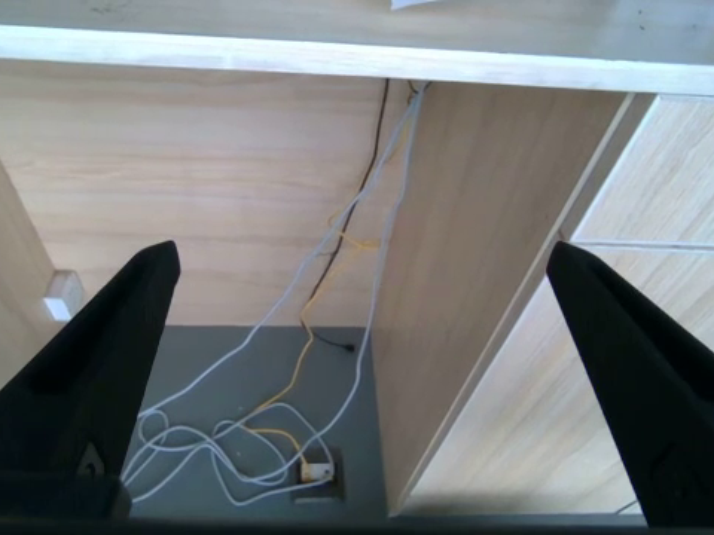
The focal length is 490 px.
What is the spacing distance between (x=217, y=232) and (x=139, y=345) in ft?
3.26

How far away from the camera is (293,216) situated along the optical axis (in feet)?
3.40

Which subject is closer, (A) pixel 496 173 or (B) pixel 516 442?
(A) pixel 496 173

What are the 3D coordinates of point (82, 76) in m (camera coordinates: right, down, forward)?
(-0.451, -0.314, 0.803)

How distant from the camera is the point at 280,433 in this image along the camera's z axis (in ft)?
3.70

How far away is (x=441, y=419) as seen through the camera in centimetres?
71.9

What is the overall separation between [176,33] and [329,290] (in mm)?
998

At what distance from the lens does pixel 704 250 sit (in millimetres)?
372

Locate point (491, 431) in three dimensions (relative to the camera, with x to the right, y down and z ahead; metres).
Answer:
(0.175, 0.215, 0.656)

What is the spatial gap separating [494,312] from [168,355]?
0.95 meters

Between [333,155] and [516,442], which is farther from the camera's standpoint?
[333,155]

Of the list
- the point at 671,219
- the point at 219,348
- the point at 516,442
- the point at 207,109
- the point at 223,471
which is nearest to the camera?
the point at 671,219

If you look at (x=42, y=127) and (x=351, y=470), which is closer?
(x=42, y=127)

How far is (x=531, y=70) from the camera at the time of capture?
0.812 ft

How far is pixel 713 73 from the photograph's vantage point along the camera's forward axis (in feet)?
0.85

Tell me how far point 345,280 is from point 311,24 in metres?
0.94

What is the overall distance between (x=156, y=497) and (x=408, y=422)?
572 mm

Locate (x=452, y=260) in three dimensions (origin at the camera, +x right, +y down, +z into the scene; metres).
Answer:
(0.132, -0.008, 0.697)

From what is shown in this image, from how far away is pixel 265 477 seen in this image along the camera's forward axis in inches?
41.97

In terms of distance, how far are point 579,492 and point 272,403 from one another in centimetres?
65.6

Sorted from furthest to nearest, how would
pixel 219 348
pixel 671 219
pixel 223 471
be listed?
pixel 219 348
pixel 223 471
pixel 671 219

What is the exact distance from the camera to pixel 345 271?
115.9 centimetres

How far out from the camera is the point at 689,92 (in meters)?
0.27
